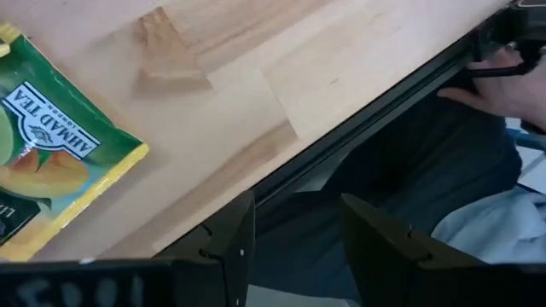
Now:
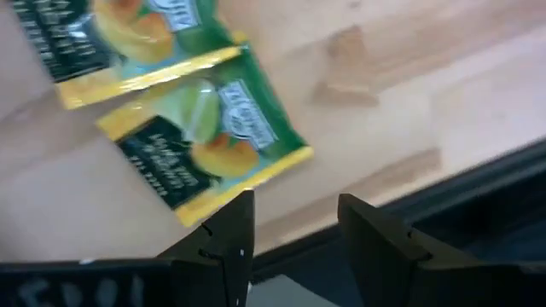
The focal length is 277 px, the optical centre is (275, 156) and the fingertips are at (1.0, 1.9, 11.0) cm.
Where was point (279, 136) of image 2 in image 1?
[100, 138]
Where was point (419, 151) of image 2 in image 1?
[271, 126]
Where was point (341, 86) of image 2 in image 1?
[165, 74]
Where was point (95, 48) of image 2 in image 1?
out of view
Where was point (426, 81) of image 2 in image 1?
[257, 56]
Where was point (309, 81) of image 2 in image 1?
[125, 73]
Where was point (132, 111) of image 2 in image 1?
out of view
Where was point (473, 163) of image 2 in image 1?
[327, 126]
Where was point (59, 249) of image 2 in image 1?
out of view
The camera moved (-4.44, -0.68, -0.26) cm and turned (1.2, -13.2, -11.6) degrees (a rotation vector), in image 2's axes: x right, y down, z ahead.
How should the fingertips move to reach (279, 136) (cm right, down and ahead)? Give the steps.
Match in image 1: (100, 138)
Lens distortion: small
With the camera's turn undone = (100, 138) rotated by (-1.2, 13.2, 11.6) degrees = (185, 120)
Shift in x = 185 - 279 = -94 px
Pixels from centre = 185 - 275 = -90 px
Depth = (focal length · move right - pixels from centre · move ahead) / shift = (277 · (-4.44) - (-90) · (-0.26)) / (-94) = (-1229.88 - 23.4) / (-94) = -1253.28 / (-94) = 13.3 cm
Right of the camera = (x - centre x) · depth / focal length = (279 - 275) · 13.3 / 277 = 0.2 cm
Down from the camera = (y - centre y) · depth / focal length = (136 - 156) · 13.3 / 277 = -1.0 cm
From the fingertips = (right, down, depth) - fingertips = (0.2, -1.0, 13.3) - (1.0, 1.9, 11.0) = (-0.8, -2.9, 2.3) cm
Is that point where the fingertips would close? no
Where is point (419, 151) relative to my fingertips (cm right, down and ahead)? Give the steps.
Match in image 1: (271, 126)
Lens distortion: small
With the camera's turn undone = (271, 126) rotated by (-1.2, 13.2, 11.6) degrees = (341, 138)
Shift in x = 341 - 419 = -78 px
Pixels from centre = 341 - 275 = 66 px
Depth = (focal length · move right - pixels from centre · move ahead) / shift = (277 · (-4.44) - 66 · (-0.26)) / (-78) = (-1229.88 - (-17.16)) / (-78) = -1212.72 / (-78) = 15.5 cm
Right of the camera = (x - centre x) · depth / focal length = (419 - 275) · 15.5 / 277 = 8.1 cm
Down from the camera = (y - centre y) · depth / focal length = (151 - 156) · 15.5 / 277 = -0.3 cm
From the fingertips = (right, down, depth) - fingertips = (8.1, -0.3, 15.5) - (1.0, 1.9, 11.0) = (7.1, -2.2, 4.5) cm
Is that point where the fingertips would close? no
